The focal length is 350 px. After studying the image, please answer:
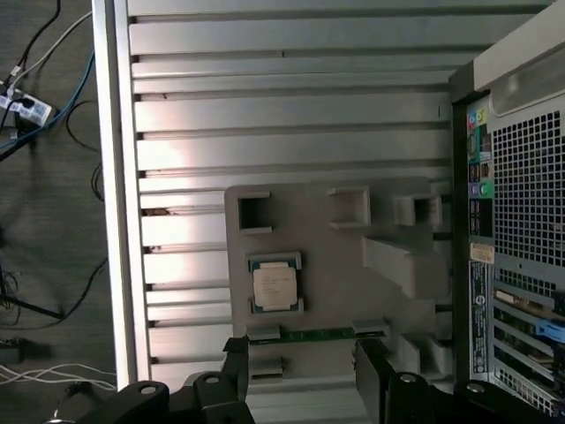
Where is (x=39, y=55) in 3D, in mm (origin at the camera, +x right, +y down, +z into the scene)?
(-797, -528, 1131)

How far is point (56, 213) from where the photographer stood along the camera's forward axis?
1.153 metres

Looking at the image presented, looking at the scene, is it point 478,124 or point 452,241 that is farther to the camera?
point 452,241

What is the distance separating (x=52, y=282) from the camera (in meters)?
1.166

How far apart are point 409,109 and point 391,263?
18.1 centimetres

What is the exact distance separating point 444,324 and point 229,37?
1.246ft

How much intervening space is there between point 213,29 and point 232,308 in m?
0.289

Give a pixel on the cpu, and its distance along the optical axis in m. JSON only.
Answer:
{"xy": [274, 283], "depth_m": 0.349}

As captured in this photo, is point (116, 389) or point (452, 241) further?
point (116, 389)

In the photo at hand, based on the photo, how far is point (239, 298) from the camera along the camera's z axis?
0.363 m

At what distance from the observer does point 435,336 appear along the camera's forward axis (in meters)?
0.375

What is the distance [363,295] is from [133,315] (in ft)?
0.802

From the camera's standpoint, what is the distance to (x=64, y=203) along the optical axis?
1.151 meters

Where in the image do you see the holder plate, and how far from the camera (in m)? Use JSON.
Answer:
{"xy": [335, 266], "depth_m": 0.366}

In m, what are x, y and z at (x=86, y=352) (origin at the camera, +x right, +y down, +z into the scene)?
(-0.672, 0.464, 1.182)

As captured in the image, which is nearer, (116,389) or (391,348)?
(391,348)

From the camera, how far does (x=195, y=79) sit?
1.176 ft

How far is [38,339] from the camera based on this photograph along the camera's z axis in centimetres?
117.8

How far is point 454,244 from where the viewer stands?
0.362 meters
